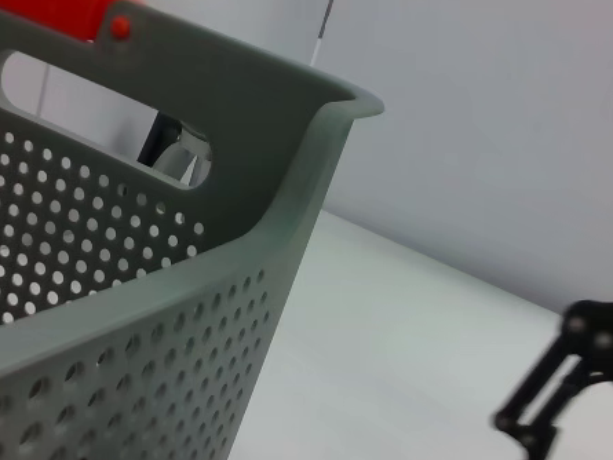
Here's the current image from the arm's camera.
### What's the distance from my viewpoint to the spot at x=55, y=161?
Somewhere near 36.3 cm.

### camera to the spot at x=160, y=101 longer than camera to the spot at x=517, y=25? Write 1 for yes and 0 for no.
0

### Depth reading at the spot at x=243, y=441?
Around 41.8 cm.

